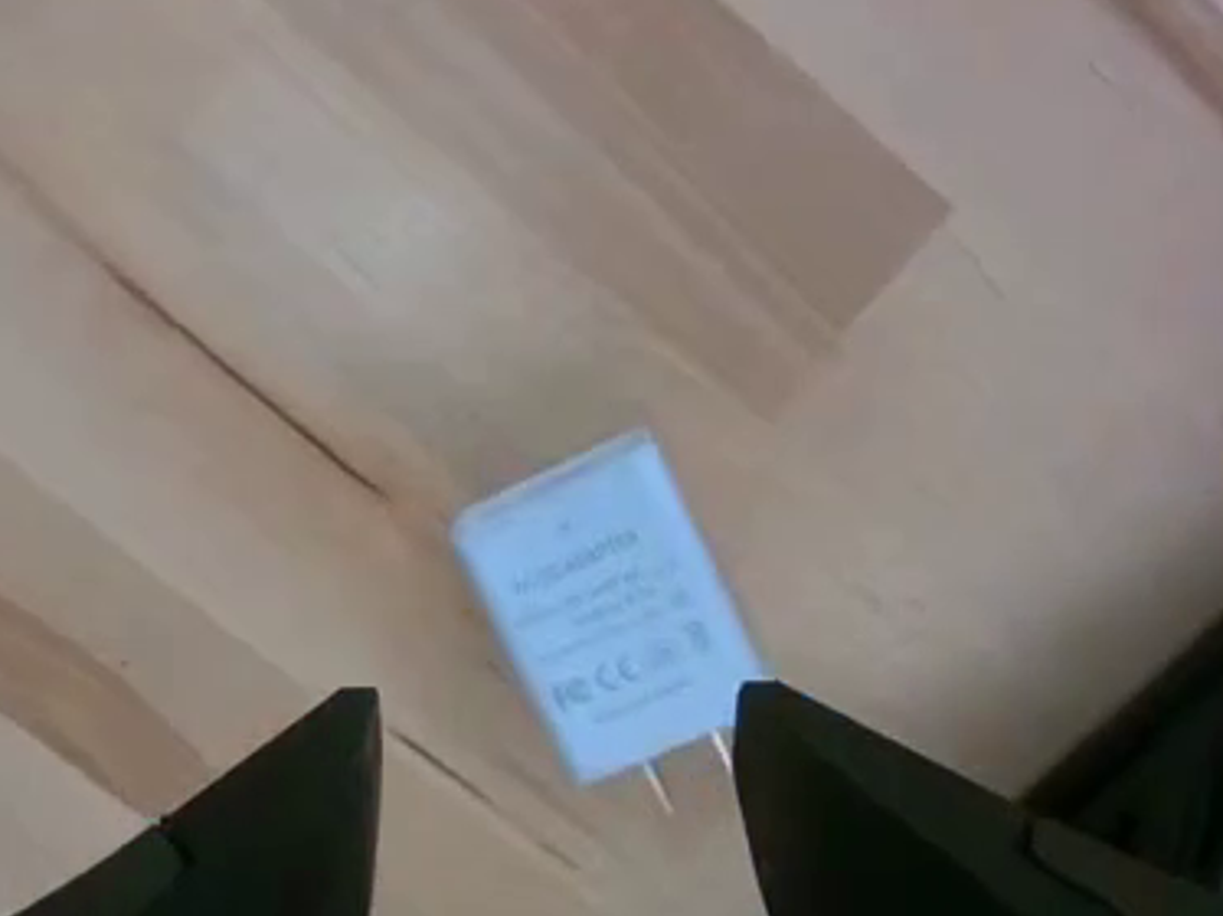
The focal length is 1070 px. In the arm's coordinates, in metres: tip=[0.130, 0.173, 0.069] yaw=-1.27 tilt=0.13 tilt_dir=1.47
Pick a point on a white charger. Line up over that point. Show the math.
White charger: at (609, 649)
Going straight down, the gripper lands at: (597, 567)
Offset right in the image: about 0.003 m
Offset up in the image: about -0.014 m
Image right, in the arm's axes = (cos(yaw), sin(yaw)) = (cos(-1.27), sin(-1.27)) = (0.296, -0.955)
Image up, in the arm's axes = (-sin(yaw), cos(yaw)) = (0.955, 0.296)
Move = offset right * image right + offset up * image up = 0.003 * (0.296, -0.955) + (-0.014) * (0.955, 0.296) = (-0.012, -0.007) m
New position = tip + move = (0.130, 0.173) + (-0.012, -0.007) = (0.118, 0.166) m
Distance to move = sqrt((-0.012)^2 + (-0.007)^2) = 0.014 m
Lined up before moving (within 0.02 m)? 0.014 < 0.02, so yes
